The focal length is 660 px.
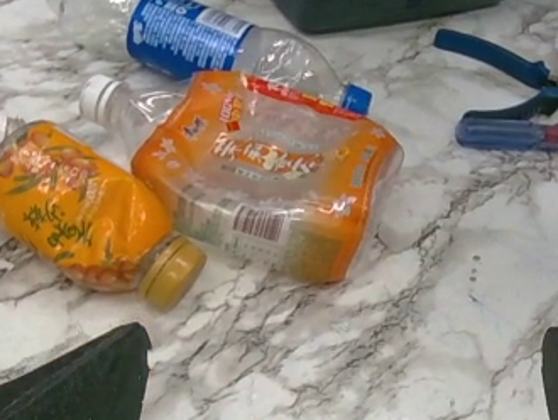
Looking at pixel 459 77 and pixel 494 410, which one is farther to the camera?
pixel 459 77

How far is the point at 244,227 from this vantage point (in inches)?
14.96

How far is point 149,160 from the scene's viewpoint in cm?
39.3

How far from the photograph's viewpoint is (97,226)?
0.364 meters

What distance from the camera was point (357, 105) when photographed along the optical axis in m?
0.471

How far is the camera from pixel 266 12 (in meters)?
0.591

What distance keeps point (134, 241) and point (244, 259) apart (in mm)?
80

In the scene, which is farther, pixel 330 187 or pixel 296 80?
pixel 296 80

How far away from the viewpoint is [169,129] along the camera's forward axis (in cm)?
41.3

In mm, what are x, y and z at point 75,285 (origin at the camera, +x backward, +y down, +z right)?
(-389, 43, -113)

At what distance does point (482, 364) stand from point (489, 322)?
0.034 m

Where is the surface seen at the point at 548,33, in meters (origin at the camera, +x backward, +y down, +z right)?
(-0.670, -0.185, 0.280)

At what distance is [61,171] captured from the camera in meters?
0.363

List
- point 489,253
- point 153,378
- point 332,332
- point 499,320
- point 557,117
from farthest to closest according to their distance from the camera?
point 557,117 → point 489,253 → point 499,320 → point 332,332 → point 153,378

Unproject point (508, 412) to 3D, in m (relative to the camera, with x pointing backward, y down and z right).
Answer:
(-0.379, 0.122, 0.138)

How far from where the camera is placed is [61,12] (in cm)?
51.0

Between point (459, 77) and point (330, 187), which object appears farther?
point (459, 77)

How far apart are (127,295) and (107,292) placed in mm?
14

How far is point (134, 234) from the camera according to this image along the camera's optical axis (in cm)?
36.4

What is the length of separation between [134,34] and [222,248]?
17.7 centimetres

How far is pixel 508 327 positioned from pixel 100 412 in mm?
349

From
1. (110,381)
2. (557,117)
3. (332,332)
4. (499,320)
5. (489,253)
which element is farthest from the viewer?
(557,117)

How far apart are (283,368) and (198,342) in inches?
1.95
